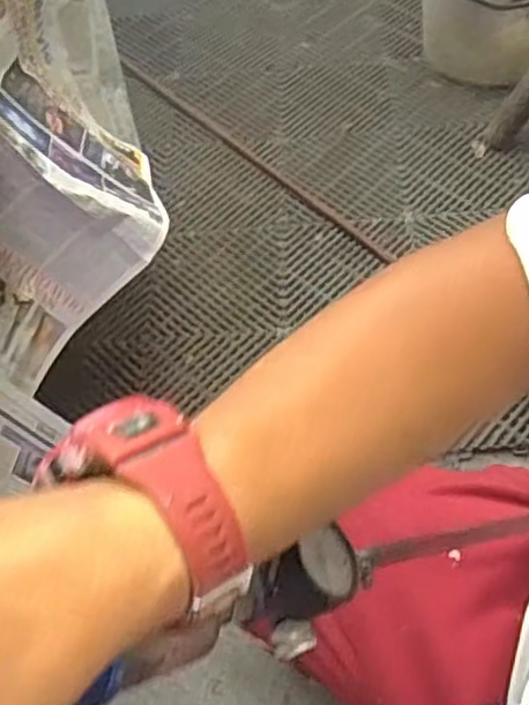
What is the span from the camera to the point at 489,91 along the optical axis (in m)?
1.344

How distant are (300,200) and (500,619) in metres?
0.811

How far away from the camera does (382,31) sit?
1.456m

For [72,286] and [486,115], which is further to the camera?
[486,115]

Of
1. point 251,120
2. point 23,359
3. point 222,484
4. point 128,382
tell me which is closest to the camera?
point 222,484

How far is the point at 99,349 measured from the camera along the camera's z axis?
44.85 inches

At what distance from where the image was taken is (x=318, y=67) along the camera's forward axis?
1.412 metres

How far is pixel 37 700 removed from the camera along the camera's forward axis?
0.211m

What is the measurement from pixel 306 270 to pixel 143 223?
342 millimetres

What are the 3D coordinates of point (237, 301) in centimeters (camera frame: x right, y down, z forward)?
(-4.0, -7.7, 116.3)

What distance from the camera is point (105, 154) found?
0.949 m

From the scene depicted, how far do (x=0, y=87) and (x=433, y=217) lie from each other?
0.659m

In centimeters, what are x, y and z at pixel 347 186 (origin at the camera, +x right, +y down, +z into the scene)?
(13.4, -27.2, 124.9)

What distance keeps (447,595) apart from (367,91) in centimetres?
101.4

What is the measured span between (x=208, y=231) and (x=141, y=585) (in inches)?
41.30

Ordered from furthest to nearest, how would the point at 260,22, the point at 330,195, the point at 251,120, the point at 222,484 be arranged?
the point at 260,22
the point at 251,120
the point at 330,195
the point at 222,484

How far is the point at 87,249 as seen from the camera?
874mm

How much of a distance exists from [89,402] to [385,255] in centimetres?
47.4

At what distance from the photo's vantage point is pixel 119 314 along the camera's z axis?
117.3 centimetres

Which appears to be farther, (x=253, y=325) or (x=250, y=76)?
(x=250, y=76)

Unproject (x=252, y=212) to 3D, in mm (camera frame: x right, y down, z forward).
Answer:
(-20, -228, 1258)

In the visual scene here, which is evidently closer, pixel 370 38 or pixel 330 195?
pixel 330 195

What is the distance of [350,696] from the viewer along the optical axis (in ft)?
2.156
